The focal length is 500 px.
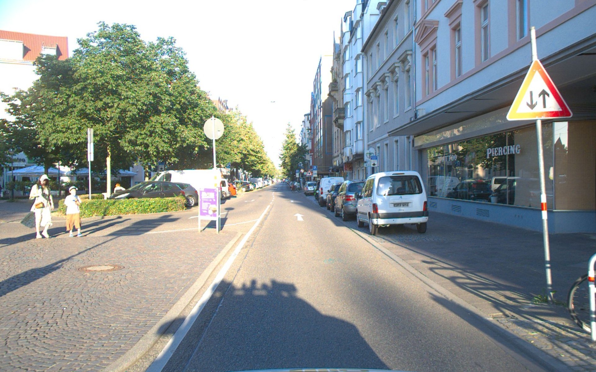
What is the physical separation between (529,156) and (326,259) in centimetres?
766

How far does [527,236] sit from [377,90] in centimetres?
2469

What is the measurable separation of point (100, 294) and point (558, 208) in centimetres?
1106

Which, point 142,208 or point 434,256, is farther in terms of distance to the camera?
point 142,208

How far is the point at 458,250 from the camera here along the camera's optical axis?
11.0 m

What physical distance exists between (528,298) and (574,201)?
7255 millimetres

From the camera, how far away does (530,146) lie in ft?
46.9

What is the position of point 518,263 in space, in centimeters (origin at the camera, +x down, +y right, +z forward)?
(140, 393, 914)

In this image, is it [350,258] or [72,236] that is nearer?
[350,258]

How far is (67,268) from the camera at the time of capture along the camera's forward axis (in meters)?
8.70

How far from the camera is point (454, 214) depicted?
20152 mm

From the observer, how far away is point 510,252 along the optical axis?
407 inches

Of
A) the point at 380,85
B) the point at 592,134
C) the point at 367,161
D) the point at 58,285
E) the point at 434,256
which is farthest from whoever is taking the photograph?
the point at 367,161

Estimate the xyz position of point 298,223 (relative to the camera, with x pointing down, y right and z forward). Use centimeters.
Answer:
(148, -16, 1923)

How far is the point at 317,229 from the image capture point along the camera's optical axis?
16845mm

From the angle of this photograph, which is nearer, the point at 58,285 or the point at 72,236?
the point at 58,285

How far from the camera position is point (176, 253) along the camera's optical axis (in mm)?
10477

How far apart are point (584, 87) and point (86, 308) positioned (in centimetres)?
1203

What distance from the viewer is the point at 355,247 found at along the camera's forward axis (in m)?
12.3

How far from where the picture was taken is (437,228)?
1599 centimetres

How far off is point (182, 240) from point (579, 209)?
10.0 m

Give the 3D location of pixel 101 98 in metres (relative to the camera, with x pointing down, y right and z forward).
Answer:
(-4.73, -11.84, 29.44)

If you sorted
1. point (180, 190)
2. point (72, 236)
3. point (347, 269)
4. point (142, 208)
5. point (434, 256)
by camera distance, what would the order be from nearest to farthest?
point (347, 269) < point (434, 256) < point (72, 236) < point (142, 208) < point (180, 190)
